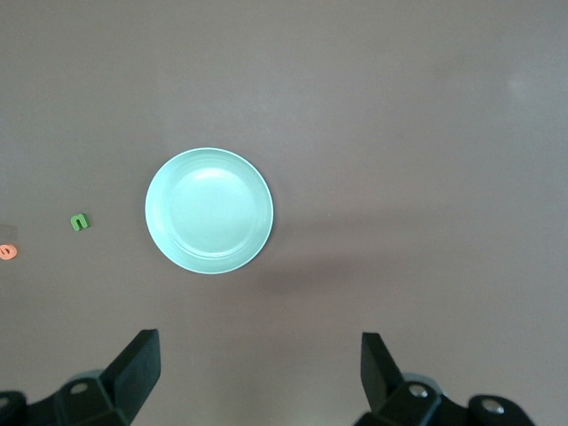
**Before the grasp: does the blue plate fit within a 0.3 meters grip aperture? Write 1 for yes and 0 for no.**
1

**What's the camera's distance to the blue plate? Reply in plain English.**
The range from the camera to the blue plate is 0.55 meters.

